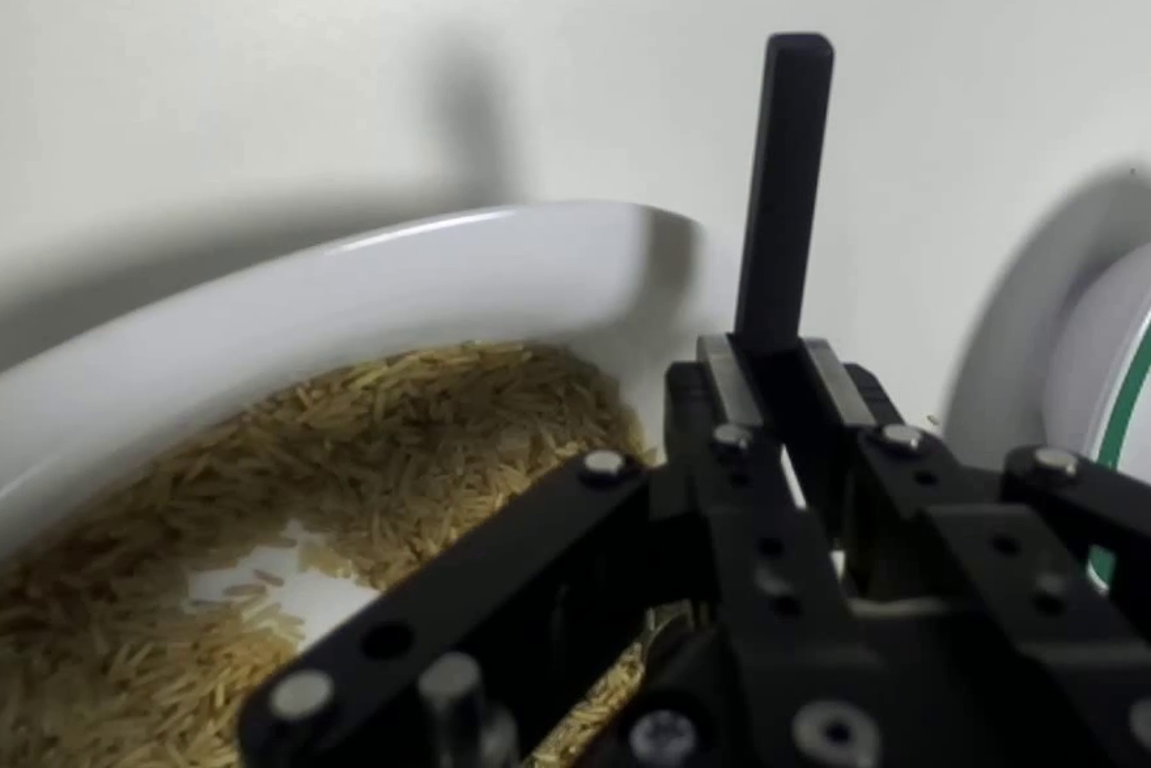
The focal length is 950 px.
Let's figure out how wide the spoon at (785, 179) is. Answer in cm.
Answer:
1.1
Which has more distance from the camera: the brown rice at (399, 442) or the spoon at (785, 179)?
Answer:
brown rice
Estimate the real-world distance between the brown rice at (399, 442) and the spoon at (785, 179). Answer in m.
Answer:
0.091
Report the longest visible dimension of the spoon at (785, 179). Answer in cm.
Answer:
5.3
